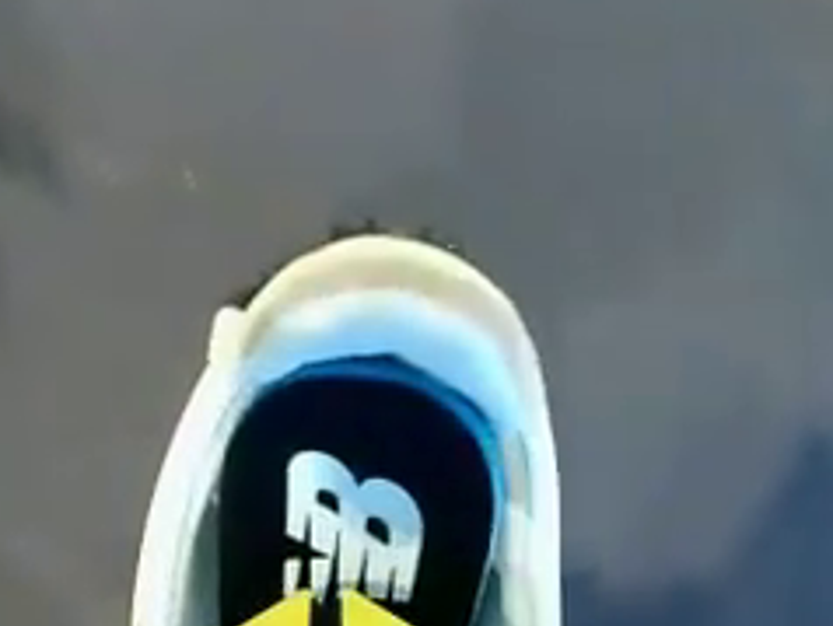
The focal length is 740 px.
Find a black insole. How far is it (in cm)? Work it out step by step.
Location: (400, 470)
Edges: (218, 490), (493, 511)
Size in pixels = √((493 - 218)² + (511 - 490)²) = 276 px
Actual size ≈ 5.2 cm
Depth = focal length × actual size / size in pixels = 740 × 5.2 / 276 = 13.9 cm
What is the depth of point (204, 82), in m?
0.244
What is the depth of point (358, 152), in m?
0.241
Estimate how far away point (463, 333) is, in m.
0.117
